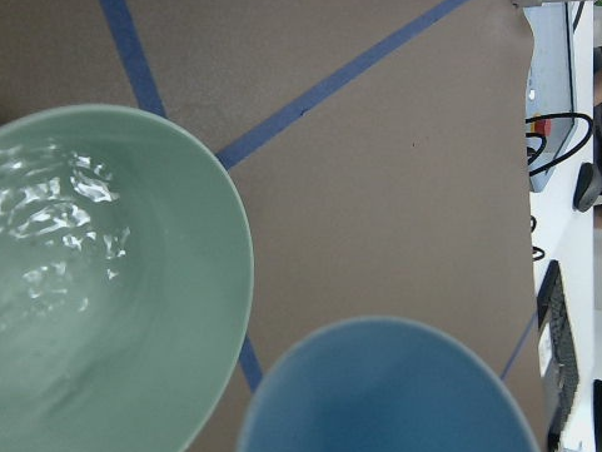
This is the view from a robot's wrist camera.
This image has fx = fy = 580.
Input: Checking: how far is the surface at (175, 93) from my camera right now (cm)? Round it. Just the number.
Output: 23
Input: Could you check which is nearer to the camera, the surface at (384, 327) or the surface at (154, 253)?
Output: surface at (384, 327)
Input: Tell me if the surface at (185, 351) is beyond 9 centimeters from the camera.
Output: yes
Input: Which is at less depth: the surface at (90, 377) or the surface at (284, 177)?
Output: surface at (90, 377)
Input: Is the camera more than 10 centimeters away from the surface at (160, 217)?
Output: yes
